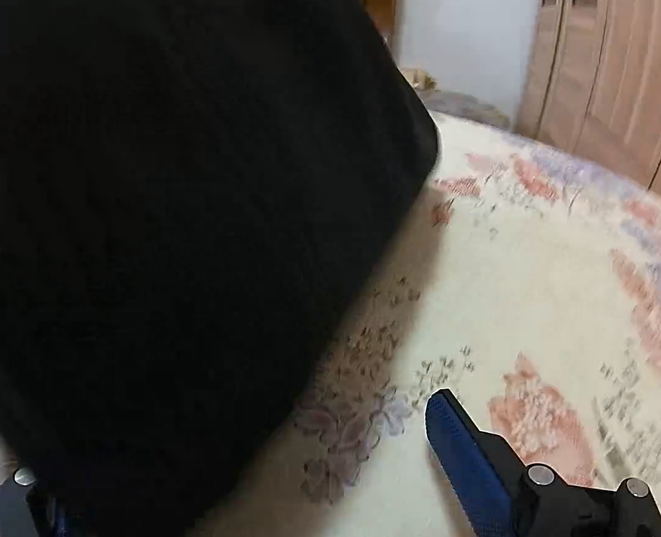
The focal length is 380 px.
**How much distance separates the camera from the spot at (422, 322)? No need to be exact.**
17 cm

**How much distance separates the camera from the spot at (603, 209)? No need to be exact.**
31 cm

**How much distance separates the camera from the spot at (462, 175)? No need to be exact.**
31 cm

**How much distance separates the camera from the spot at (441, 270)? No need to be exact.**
20 cm

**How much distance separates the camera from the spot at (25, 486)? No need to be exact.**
5 cm

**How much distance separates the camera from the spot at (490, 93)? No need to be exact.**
148 cm

